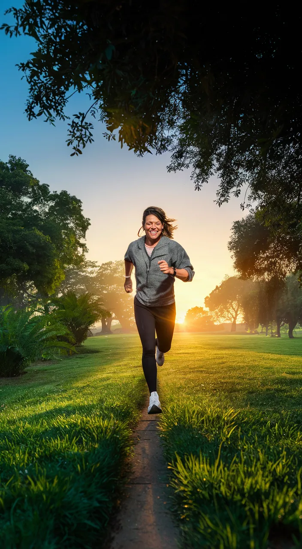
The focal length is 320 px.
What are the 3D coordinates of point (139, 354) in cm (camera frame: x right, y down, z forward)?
(-55, 372, 1496)

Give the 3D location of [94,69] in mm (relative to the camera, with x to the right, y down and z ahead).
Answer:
(-566, -2055, 3227)

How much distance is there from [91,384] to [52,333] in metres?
3.17

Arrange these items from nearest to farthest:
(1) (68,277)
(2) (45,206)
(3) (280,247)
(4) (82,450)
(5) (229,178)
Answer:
(4) (82,450) → (5) (229,178) → (3) (280,247) → (2) (45,206) → (1) (68,277)

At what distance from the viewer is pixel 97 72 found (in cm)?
330

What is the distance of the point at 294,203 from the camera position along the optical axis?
7.85 meters

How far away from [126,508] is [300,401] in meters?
3.69

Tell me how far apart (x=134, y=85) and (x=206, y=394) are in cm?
433

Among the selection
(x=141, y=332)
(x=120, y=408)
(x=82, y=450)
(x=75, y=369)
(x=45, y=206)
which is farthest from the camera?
(x=45, y=206)

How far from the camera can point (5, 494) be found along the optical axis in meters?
1.89

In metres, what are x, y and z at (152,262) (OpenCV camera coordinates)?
(0.02, -0.17, 4.55)

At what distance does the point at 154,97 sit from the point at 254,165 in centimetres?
395

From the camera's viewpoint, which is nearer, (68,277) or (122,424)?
(122,424)

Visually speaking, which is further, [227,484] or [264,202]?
[264,202]

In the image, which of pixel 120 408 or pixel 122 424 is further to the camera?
pixel 120 408

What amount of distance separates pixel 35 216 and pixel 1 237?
6.45 m

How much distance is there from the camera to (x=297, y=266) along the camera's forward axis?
11.8 metres

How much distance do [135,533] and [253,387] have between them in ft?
15.4

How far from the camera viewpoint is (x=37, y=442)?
2744mm

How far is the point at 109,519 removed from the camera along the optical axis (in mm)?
1896

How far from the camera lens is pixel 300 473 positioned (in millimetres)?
1996

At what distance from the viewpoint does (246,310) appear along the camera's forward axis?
36.6 m

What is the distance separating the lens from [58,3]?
134 inches
